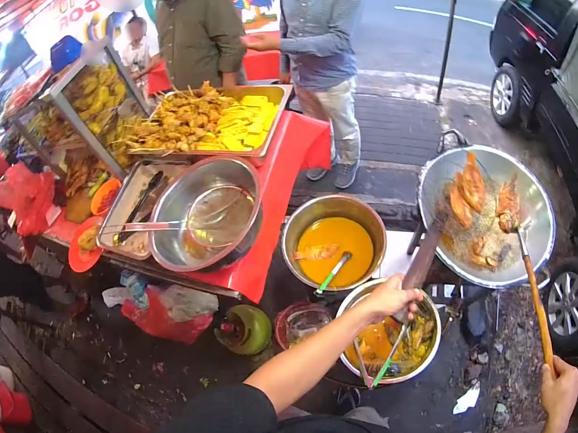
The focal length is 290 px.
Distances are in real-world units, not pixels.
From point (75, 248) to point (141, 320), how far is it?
0.41 metres

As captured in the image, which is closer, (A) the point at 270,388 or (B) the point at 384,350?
(A) the point at 270,388

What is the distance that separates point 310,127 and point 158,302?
87.4 centimetres

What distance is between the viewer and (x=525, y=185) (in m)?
0.79

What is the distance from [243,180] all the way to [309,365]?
0.53 metres

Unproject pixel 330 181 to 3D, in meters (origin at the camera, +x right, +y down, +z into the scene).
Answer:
(0.273, -0.230, 1.890)

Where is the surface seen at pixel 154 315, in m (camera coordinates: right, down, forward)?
(-0.553, 0.402, 1.029)

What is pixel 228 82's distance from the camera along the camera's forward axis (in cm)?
123.9

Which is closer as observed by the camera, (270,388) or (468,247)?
(270,388)

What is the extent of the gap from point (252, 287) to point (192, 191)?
311mm

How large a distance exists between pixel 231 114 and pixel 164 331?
2.972ft

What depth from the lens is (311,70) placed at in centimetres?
121.6

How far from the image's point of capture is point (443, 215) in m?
0.77

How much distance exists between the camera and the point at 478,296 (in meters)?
1.26

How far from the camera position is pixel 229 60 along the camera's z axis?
1.18 metres

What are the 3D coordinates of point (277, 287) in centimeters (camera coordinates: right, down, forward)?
(-6.2, 38.4, 151.6)

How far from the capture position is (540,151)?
1.69 m

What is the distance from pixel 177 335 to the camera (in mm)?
1119

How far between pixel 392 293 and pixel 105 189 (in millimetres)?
1001

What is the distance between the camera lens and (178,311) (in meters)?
1.00

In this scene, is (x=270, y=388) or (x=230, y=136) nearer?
(x=270, y=388)
